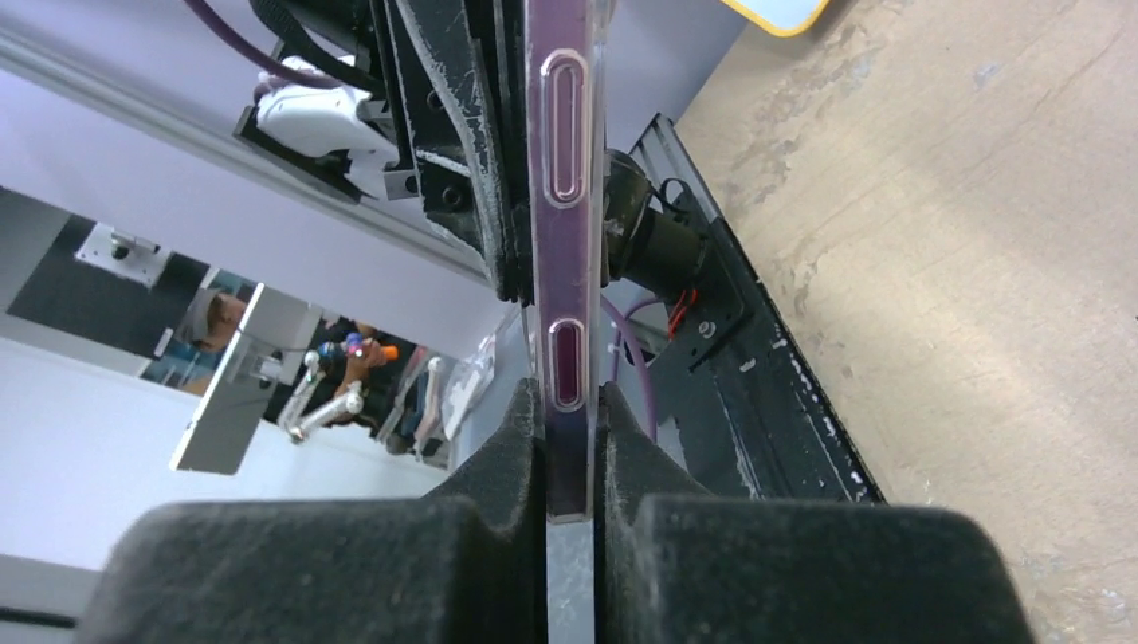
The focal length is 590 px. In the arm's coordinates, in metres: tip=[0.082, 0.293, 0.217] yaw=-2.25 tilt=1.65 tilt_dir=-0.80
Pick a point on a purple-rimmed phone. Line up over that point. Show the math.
Purple-rimmed phone: pixel (571, 168)
Spot straight below the gripper: (1028, 574)
Gap right in the picture ≈ 0.064 m, ignoring height (the point only appears left of the landing spot because of the viewpoint)
Gap up in the picture ≈ -0.024 m, ignoring height (the point only appears above the landing spot because of the viewpoint)
Picture right, in the arm's axes = (cos(yaw), sin(yaw)) = (cos(-2.25), sin(-2.25)) = (-0.628, -0.778)
Picture up, in the arm's axes = (-sin(yaw), cos(yaw)) = (0.778, -0.628)
Move = gap right × picture right + gap up × picture up = 0.064 × (-0.628, -0.778) + (-0.024) × (0.778, -0.628) = (-0.059, -0.035) m
Goal = tip + move = (0.082, 0.293) + (-0.059, -0.035) = (0.023, 0.258) m
Length of the move = √((-0.059)² + (-0.035)²) = 0.069 m
Lined up before moving (within 0.02 m)? 0.069 ≥ 0.02, so no
